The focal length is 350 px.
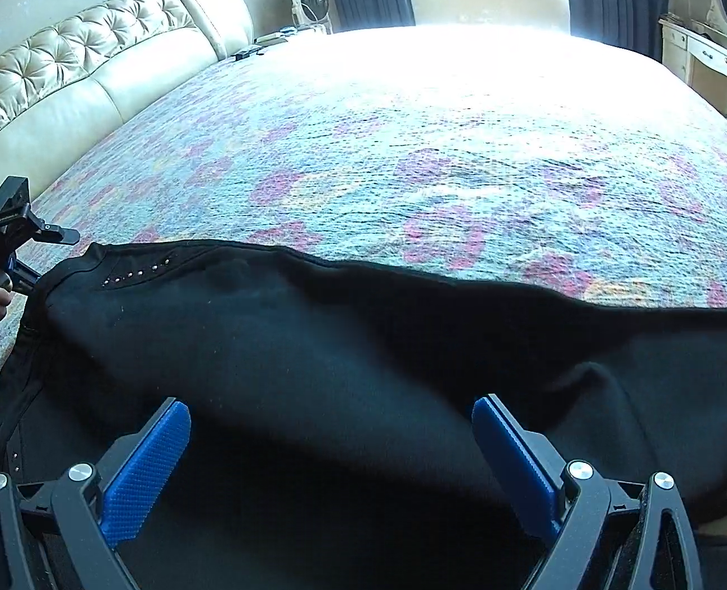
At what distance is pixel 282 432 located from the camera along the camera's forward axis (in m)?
0.152

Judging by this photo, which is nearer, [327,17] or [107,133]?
[107,133]

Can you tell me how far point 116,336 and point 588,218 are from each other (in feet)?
1.297

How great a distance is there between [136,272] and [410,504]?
30.9 cm

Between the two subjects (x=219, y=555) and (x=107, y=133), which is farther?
(x=107, y=133)

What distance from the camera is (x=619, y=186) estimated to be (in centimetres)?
27.7

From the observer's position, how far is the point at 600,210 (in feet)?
0.852

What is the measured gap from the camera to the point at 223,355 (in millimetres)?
187

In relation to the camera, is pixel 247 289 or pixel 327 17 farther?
pixel 327 17

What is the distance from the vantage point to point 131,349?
19.7cm

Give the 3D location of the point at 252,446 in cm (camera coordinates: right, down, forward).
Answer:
(-5.4, 7.5, 15.3)

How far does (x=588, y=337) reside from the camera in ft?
0.543

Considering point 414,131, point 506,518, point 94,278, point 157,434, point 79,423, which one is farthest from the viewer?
point 414,131

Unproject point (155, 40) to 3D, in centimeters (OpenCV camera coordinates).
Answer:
(-85.2, -111.0, 97.9)

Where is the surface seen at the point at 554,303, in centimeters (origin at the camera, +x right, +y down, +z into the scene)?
(10.5, 0.4, 17.1)

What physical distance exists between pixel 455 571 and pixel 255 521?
9.8cm

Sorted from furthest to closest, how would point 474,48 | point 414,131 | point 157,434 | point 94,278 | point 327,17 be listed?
point 327,17 > point 474,48 > point 414,131 > point 94,278 > point 157,434

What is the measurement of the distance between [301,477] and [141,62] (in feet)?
5.108

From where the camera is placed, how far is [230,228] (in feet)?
1.070

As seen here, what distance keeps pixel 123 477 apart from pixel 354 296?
0.170 m

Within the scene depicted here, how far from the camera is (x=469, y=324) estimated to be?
0.597ft

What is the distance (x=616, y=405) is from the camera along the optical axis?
0.445 feet

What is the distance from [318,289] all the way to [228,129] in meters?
0.473
